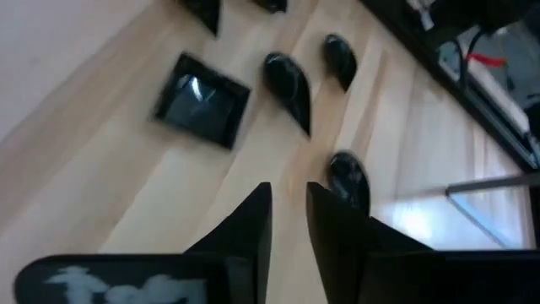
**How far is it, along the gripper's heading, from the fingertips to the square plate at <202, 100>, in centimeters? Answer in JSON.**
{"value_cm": 11.7}

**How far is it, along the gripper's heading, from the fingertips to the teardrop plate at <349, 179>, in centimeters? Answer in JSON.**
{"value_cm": 14.4}

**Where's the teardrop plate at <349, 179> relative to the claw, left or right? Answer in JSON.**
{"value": "right"}

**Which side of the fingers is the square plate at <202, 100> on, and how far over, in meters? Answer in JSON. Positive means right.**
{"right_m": -0.061}

